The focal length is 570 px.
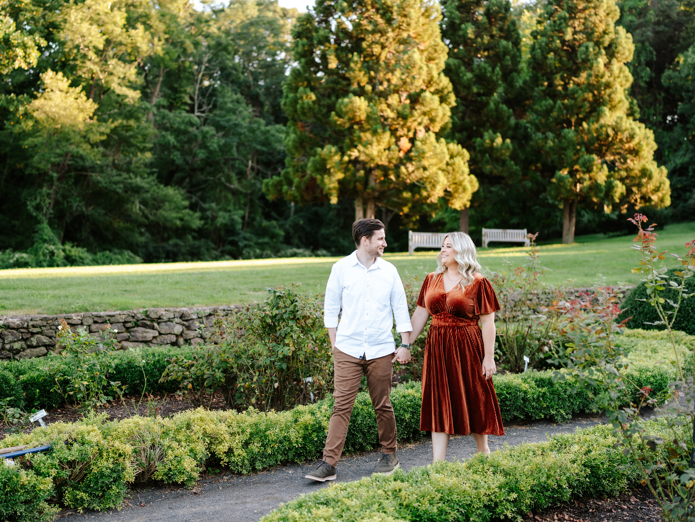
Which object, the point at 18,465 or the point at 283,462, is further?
the point at 283,462

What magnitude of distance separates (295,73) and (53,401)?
1757 centimetres

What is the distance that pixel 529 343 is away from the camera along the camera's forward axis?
682 centimetres

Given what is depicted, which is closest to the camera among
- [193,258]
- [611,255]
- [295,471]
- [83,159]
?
[295,471]

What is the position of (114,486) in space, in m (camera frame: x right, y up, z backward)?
(-1.51, -1.45, -3.66)

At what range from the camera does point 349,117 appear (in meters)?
19.4

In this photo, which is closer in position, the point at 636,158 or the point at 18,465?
the point at 18,465

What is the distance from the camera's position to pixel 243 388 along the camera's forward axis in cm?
504

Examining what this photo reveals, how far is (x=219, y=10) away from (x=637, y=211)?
23.6 meters

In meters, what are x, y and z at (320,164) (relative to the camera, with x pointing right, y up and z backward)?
(-0.96, 3.40, -20.10)

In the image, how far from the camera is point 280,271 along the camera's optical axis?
39.9ft

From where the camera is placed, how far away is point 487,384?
384 centimetres

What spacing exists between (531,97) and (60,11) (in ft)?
60.0

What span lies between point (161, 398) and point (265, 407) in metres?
1.70

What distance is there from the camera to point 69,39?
18.8 metres

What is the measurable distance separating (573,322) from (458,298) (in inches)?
33.5

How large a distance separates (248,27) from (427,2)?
13178mm

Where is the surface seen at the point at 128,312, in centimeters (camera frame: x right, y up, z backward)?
(-292, -68, -754)

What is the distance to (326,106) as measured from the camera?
2095cm

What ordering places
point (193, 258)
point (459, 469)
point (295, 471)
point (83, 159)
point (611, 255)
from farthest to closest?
point (193, 258) > point (83, 159) > point (611, 255) > point (295, 471) > point (459, 469)

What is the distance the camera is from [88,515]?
353 centimetres

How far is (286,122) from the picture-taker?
32.9 metres

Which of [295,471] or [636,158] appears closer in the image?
[295,471]
